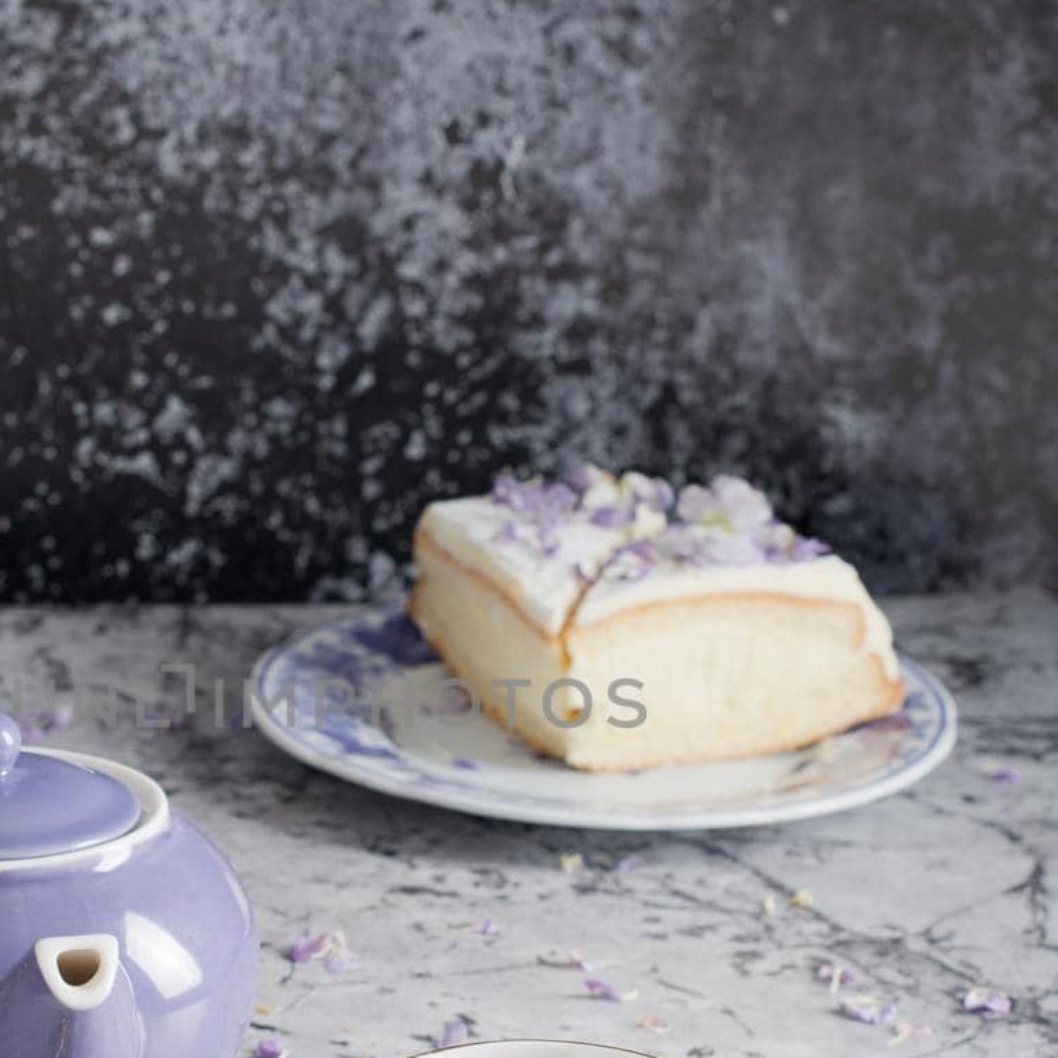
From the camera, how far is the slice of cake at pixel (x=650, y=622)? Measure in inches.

44.0 in

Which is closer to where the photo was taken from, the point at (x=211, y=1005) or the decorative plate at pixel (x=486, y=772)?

the point at (x=211, y=1005)

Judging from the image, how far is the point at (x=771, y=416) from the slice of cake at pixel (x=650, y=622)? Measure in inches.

9.6 in

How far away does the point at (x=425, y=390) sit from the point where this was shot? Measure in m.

1.323 m

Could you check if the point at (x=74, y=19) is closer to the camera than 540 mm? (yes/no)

no

